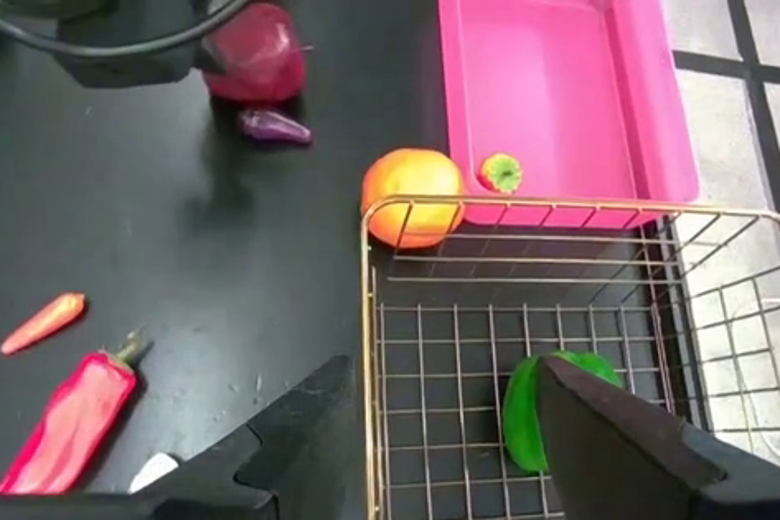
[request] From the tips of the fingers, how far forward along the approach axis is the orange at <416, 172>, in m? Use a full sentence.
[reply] Depth-wise, along the approach, the orange at <416, 172> lies in front of the fingers by 0.274 m.
